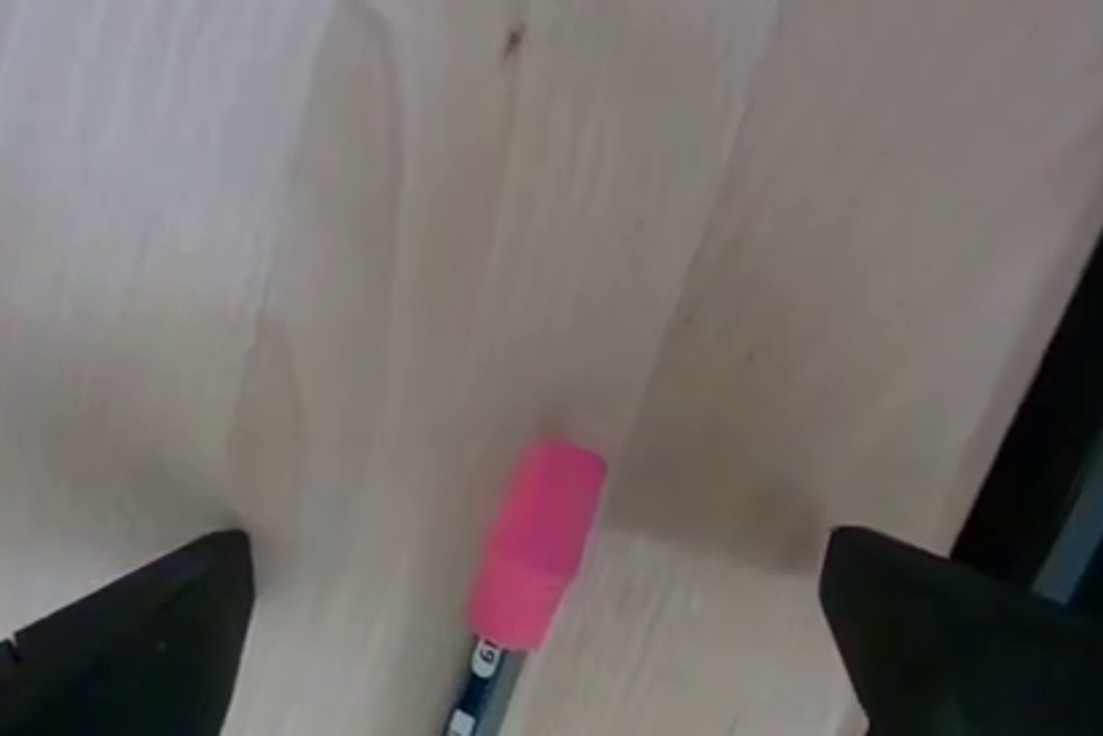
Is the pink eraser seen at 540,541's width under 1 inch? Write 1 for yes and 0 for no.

1

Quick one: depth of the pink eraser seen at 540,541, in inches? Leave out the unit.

4.2

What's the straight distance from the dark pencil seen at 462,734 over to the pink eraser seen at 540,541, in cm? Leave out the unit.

3.1

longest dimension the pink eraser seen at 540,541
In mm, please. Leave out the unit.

27

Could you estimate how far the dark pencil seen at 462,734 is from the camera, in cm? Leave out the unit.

11.8

